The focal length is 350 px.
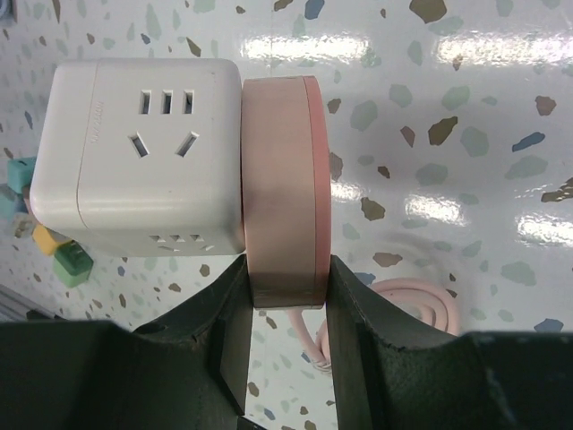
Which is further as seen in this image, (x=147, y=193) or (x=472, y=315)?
(x=472, y=315)

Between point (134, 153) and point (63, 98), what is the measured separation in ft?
0.096

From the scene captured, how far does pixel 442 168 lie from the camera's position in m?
0.220

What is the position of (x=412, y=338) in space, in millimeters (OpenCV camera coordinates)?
(24, 24, 70)

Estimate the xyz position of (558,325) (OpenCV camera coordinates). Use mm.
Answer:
(165, 65, 216)

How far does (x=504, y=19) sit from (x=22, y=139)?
51.8 cm

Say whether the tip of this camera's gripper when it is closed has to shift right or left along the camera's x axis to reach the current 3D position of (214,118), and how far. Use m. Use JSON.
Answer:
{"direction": "left", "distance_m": 0.022}

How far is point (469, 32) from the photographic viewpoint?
0.628ft

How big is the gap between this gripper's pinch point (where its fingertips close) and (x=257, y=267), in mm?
31

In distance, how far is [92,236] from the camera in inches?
4.15

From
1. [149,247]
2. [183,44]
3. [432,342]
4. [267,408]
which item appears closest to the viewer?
[432,342]

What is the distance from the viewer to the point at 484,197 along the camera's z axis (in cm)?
21.4

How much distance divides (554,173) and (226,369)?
0.671 ft

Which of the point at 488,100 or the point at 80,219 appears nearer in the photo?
the point at 80,219

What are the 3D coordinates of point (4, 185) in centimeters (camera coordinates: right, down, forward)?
(-34.5, -4.1, 41.5)

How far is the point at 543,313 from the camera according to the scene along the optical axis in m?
0.218

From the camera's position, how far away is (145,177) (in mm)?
97

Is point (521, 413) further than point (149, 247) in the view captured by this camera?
No

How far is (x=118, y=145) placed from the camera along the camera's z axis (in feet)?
0.326

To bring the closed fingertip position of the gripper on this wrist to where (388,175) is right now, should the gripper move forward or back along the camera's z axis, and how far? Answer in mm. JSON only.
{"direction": "forward", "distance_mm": 88}

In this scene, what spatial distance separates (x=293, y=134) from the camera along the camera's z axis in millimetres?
113

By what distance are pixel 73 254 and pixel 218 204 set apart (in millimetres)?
424

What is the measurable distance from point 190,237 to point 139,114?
40mm

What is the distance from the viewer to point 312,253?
11.8 cm

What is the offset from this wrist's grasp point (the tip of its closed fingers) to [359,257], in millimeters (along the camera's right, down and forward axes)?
(51, 10, 118)

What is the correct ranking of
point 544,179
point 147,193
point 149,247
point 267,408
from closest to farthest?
point 147,193
point 149,247
point 544,179
point 267,408

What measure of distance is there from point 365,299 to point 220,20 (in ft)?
0.806
